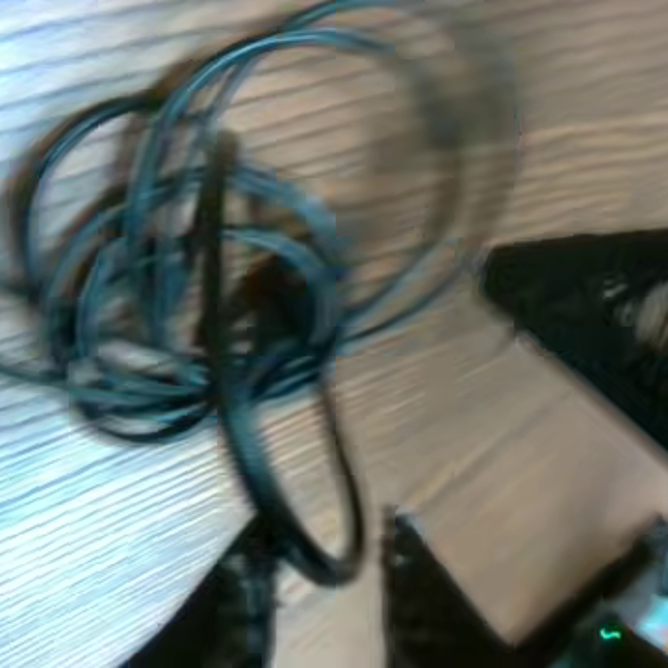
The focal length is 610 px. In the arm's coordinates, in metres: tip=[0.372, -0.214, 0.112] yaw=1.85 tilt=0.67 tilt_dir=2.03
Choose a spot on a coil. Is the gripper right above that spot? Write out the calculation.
Coil: pixel (188, 279)
Going straight down, the gripper lands at: (98, 341)
Gap right in the picture ≈ 0.030 m
Gap up in the picture ≈ 0.016 m
Picture right, in the arm's axes = (cos(yaw), sin(yaw)) = (cos(1.85), sin(1.85)) = (-0.276, 0.961)
Picture up, in the arm's axes = (-sin(yaw), cos(yaw)) = (-0.961, -0.276)
Move = gap right × picture right + gap up × picture up = 0.030 × (-0.276, 0.961) + 0.016 × (-0.961, -0.276) = (-0.024, 0.024) m
Goal = tip + move = (0.372, -0.214) + (-0.024, 0.024) = (0.348, -0.190) m
Length of the move = √((-0.024)² + 0.024²) = 0.034 m
Lined up (within 0.02 m)? 0.034 ≥ 0.02, so no
